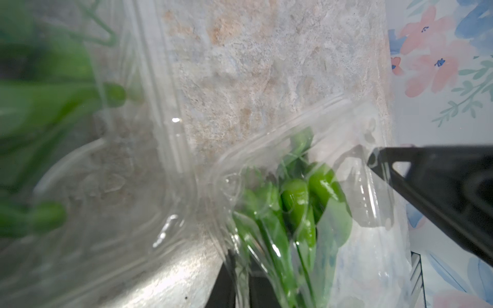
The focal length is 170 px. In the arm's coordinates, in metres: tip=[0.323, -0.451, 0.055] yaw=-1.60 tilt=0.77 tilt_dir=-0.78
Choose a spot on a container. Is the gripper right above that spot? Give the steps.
Container: at (100, 157)
Going straight down, the gripper lands at: (216, 234)
Error right in the picture: about -0.066 m
Error up in the picture: about 0.050 m
Picture right, in the arm's axes = (cos(yaw), sin(yaw)) = (cos(-1.60), sin(-1.60)) = (-0.029, -1.000)
Picture up, in the arm's axes = (-sin(yaw), cos(yaw)) = (1.000, -0.029)
Move = error right * picture right + error up * picture up = -0.066 * (-0.029, -1.000) + 0.050 * (1.000, -0.029) = (0.052, 0.065) m
Goal = tip + move = (0.323, -0.451) + (0.052, 0.065) = (0.375, -0.386) m
Distance to move = sqrt(0.052^2 + 0.065^2) = 0.083 m
Lined up (within 0.02 m)? 0.083 >= 0.02, so no
